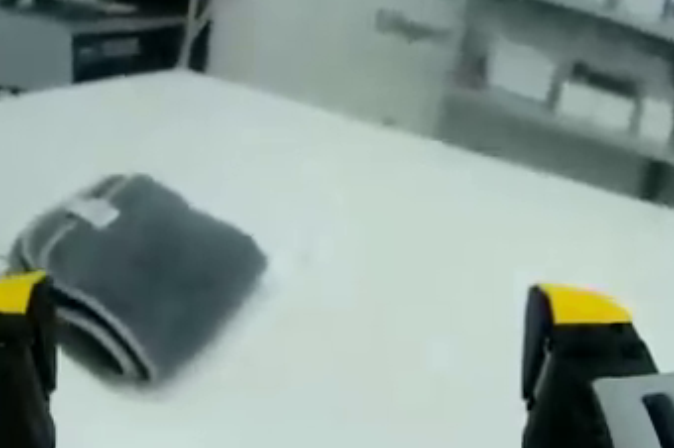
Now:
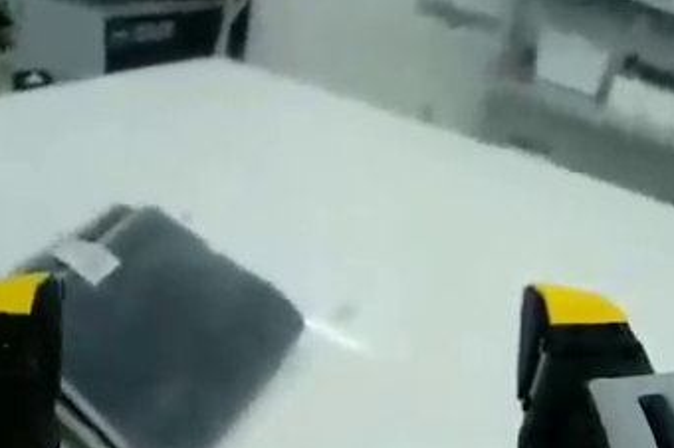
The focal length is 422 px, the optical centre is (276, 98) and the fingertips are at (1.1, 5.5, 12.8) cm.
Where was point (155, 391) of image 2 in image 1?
[154, 302]
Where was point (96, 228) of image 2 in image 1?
[96, 190]
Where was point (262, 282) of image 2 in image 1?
[236, 229]
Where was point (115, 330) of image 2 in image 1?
[120, 260]
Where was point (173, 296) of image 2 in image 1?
[165, 236]
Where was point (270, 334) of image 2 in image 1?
[244, 265]
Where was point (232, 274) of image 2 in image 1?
[212, 223]
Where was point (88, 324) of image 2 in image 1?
[97, 256]
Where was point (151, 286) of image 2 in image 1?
[147, 230]
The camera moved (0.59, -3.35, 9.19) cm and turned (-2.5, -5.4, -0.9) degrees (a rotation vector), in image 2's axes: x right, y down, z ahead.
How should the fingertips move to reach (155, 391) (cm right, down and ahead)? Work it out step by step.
Match in image 1: (154, 302)
Lens distortion: too large to triangulate
Depth by eye ≈ 19.3 cm
Right of the camera ≈ -7.0 cm
Down from the camera ≈ 17.0 cm
From the fingertips = (right, down, depth) - fingertips = (-7.0, 17.0, 19.3) - (1.1, 5.5, 12.8) = (-8.1, 11.5, 6.5) cm
Is that point where the fingertips would close? no
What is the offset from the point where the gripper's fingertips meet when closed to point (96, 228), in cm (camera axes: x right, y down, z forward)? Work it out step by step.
Match in image 1: (96, 190)
Lens distortion: too large to triangulate
Depth by eye ≈ 31.0 cm
Right of the camera ≈ -14.7 cm
Down from the camera ≈ 10.7 cm
From the fingertips = (right, down, depth) - fingertips = (-14.7, 10.7, 31.0) - (1.1, 5.5, 12.8) = (-15.8, 5.2, 18.2) cm
Is that point where the fingertips would close? no
